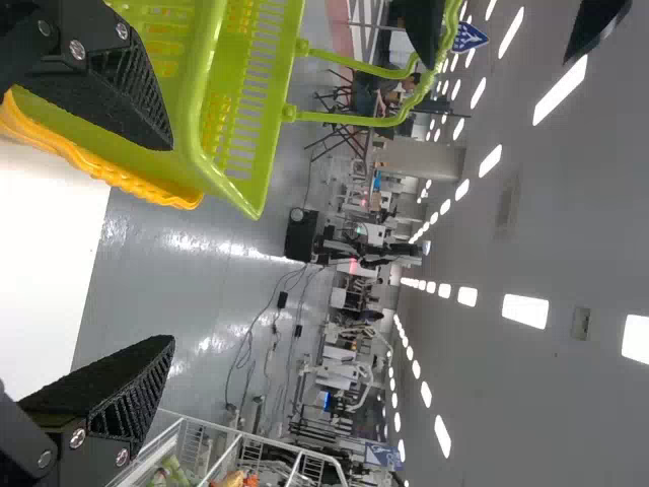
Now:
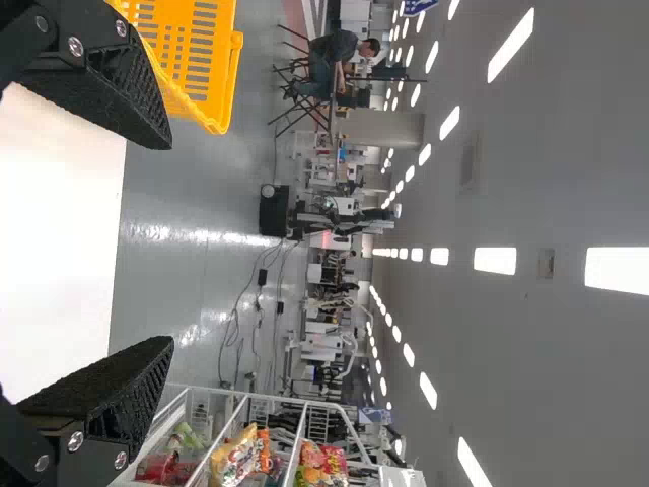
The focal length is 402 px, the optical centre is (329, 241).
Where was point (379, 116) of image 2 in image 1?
[419, 147]
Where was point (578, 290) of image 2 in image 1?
[613, 358]
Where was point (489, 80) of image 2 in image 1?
[534, 123]
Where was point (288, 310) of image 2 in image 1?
[307, 333]
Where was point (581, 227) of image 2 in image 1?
[622, 290]
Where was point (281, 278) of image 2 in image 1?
[302, 301]
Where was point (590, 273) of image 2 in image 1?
[628, 342]
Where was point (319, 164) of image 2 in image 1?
[354, 190]
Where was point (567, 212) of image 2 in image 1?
[607, 271]
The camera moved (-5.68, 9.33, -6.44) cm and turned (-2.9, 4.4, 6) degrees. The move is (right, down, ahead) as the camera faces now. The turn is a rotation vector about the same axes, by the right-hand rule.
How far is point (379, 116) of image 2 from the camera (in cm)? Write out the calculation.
Match in image 1: (419, 147)
Lens distortion: small
Without the rotation = (419, 147) rotated by (2.9, -4.4, -6) degrees = (377, 119)
Disparity in y = 119 - 116 = 3 px, too small to triangulate
Estimated depth ≈ 856.8 cm
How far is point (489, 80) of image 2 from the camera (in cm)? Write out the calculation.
Match in image 1: (534, 123)
Lens distortion: small
Without the rotation = (534, 123) rotated by (2.9, -4.4, -6) degrees = (486, 86)
Disparity in y = 86 - 80 = 6 px, too small to triangulate
Estimated depth ≈ 501.9 cm
